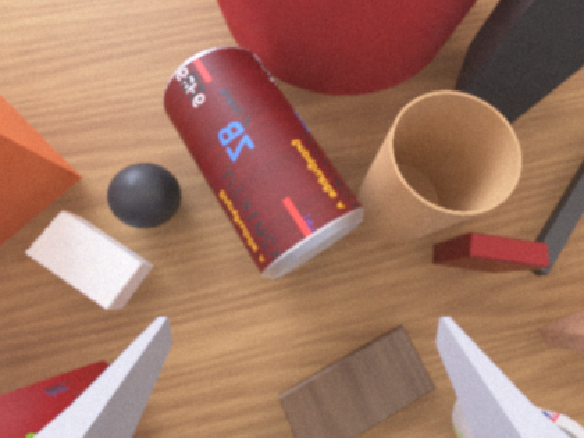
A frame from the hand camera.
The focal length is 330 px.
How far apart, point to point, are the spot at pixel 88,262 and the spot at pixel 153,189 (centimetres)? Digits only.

5.8

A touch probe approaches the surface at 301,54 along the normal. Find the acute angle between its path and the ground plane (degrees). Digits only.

5

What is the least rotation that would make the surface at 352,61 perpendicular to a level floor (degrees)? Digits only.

5

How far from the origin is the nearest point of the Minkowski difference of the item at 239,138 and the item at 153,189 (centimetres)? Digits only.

1.7

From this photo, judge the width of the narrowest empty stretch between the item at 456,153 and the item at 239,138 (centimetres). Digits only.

0.6

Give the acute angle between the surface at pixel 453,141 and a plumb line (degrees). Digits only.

1

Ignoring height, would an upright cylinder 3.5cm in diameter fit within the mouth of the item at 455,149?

Yep.

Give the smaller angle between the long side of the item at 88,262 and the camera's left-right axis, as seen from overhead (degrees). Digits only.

32

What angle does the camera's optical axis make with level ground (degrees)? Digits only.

78

